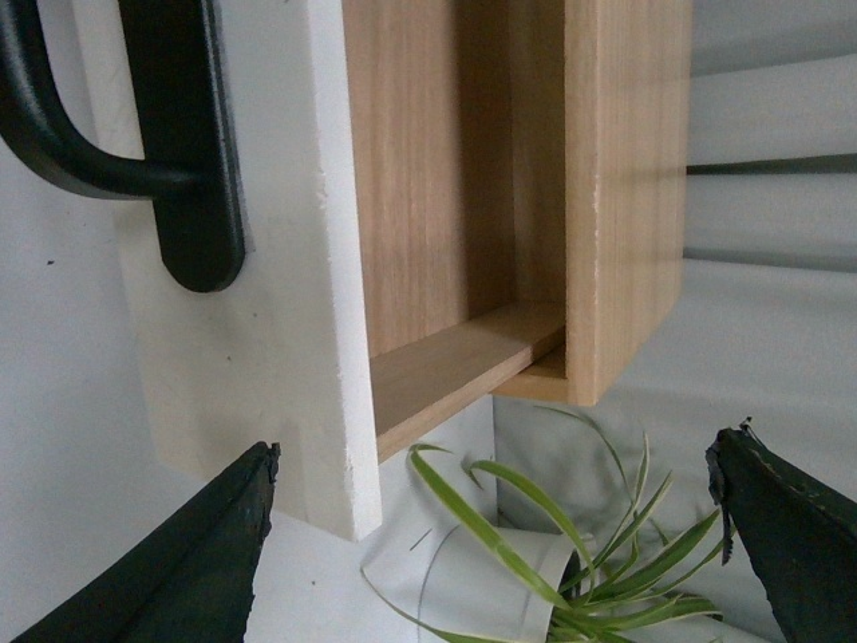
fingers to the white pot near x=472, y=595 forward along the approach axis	215 mm
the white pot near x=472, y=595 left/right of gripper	right
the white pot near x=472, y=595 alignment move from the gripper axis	right 30 mm, down 375 mm
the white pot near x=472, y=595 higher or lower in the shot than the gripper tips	lower
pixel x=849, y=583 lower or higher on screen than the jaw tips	lower
